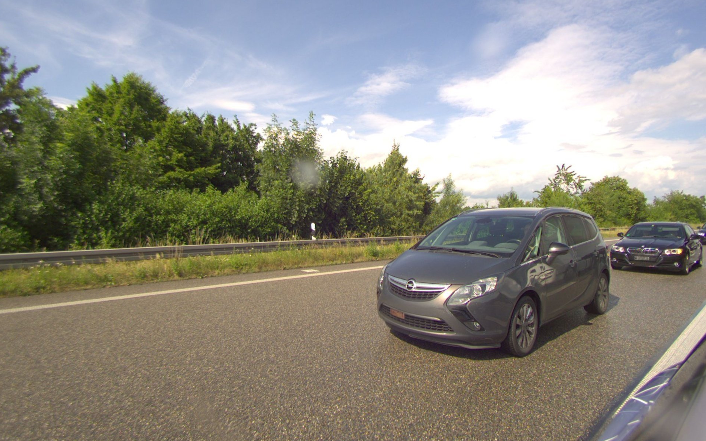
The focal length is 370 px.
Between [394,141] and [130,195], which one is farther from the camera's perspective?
[394,141]

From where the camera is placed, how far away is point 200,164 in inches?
767

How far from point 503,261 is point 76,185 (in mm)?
12013

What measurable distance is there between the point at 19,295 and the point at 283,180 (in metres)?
9.36

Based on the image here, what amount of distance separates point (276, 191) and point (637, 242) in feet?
39.5

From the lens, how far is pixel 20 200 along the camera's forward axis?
976 cm

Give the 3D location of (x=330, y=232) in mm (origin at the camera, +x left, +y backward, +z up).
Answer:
(1047, -16979, -518)

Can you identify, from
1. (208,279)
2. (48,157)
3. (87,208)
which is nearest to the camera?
(208,279)

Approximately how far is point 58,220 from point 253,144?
44.8 feet

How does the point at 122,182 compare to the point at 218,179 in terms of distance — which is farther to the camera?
the point at 218,179

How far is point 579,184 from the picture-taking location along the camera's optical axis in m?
49.7

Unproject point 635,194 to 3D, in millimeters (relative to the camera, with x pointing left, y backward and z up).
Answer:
(-40664, -53411, 3666)

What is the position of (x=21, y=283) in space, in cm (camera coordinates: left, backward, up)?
(660, -725, -120)

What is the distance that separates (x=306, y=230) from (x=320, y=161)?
4.20 metres

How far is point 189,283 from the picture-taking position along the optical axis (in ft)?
27.5

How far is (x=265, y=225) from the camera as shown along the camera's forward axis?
46.4 ft

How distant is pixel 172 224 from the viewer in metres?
11.9

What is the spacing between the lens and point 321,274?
9621 millimetres

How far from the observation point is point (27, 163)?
10.1 m

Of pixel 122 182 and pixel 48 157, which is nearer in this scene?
pixel 48 157

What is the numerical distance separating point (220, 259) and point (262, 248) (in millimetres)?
1380

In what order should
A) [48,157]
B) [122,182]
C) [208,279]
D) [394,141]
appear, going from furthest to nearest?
1. [394,141]
2. [122,182]
3. [48,157]
4. [208,279]

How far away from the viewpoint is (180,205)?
12.6 meters
